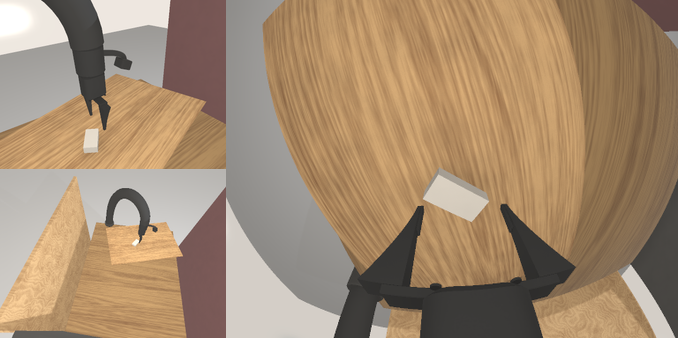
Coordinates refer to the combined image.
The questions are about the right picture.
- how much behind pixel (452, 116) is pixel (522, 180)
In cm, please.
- Just about 3.2 centimeters.
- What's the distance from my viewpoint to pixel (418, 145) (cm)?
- Around 18.9 centimeters.
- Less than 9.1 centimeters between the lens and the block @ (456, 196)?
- no
